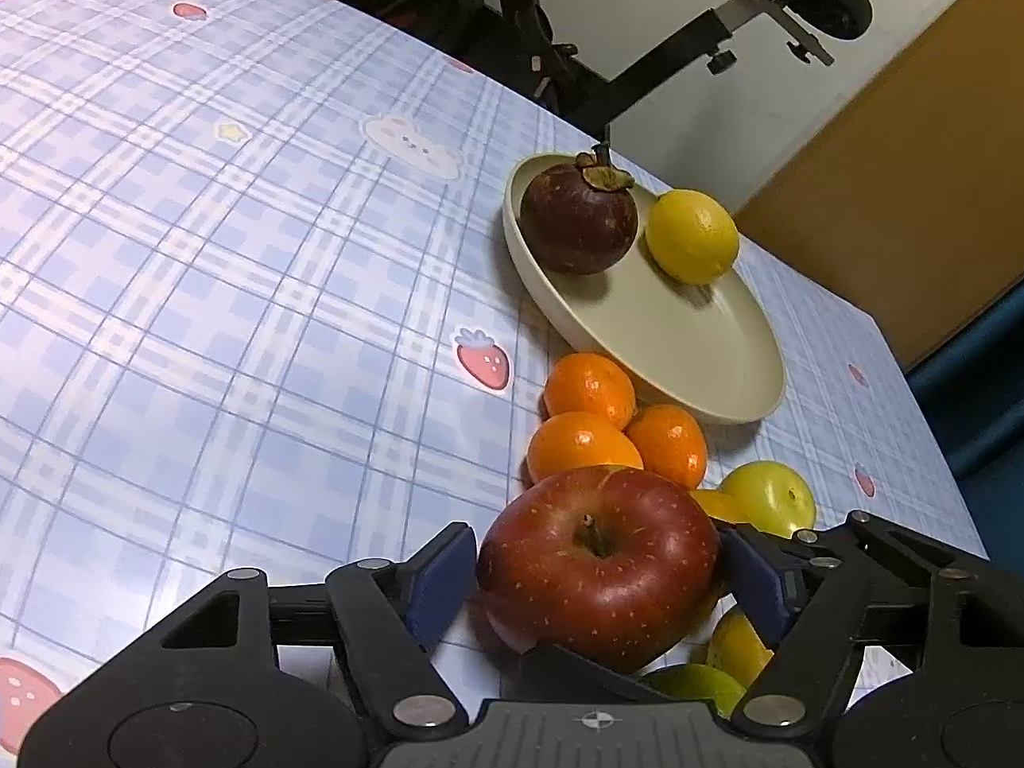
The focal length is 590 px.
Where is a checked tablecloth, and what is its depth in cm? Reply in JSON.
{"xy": [213, 256], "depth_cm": 15.8}
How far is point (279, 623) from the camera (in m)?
0.082
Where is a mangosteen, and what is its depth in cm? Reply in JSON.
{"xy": [579, 220], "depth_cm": 26.4}
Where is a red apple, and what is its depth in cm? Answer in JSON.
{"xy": [599, 574], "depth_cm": 11.9}
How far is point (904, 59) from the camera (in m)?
0.547
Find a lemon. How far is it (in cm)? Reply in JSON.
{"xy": [694, 236], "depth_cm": 33.6}
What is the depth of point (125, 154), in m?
0.151
